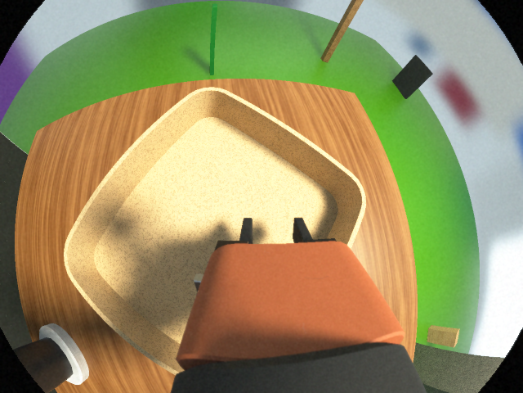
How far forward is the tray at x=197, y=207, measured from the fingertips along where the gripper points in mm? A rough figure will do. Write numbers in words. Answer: thirty-two millimetres
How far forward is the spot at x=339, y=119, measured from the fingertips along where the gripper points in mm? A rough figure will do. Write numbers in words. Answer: one hundred fifty millimetres
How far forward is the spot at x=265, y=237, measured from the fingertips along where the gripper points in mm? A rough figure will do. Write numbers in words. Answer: twenty-six millimetres
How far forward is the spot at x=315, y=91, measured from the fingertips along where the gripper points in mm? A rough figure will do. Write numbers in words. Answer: one hundred seventy-nine millimetres
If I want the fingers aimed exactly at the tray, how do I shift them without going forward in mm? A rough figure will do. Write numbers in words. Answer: left seventy-one millimetres, then up five millimetres
